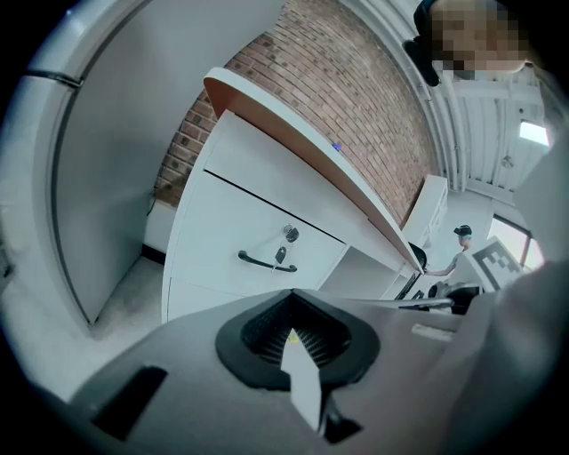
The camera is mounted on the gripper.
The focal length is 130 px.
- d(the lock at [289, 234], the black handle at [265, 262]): 6.9 cm
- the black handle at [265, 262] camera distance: 21.8 cm
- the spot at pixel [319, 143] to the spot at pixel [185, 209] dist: 17.6 cm
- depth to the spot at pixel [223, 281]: 20.5 cm
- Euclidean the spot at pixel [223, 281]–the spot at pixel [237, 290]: 3.4 cm
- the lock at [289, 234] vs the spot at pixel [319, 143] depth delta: 7.5 cm
